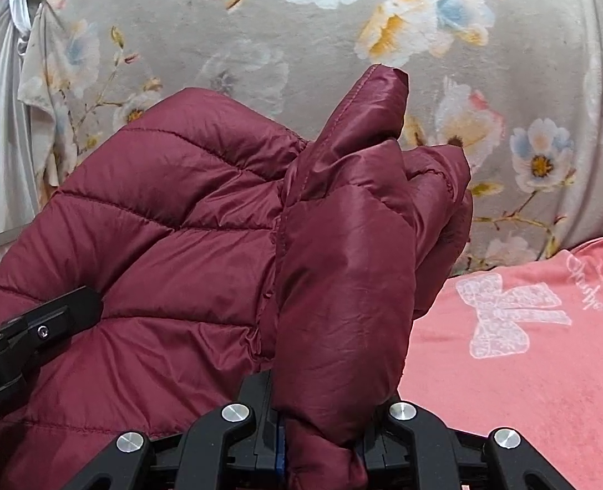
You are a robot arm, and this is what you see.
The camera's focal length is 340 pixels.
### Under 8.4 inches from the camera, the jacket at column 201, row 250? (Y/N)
Y

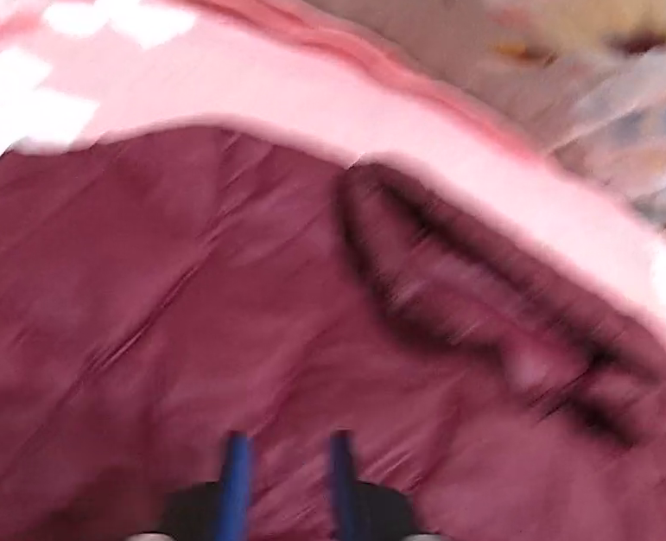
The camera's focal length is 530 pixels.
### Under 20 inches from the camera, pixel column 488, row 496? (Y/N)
Y

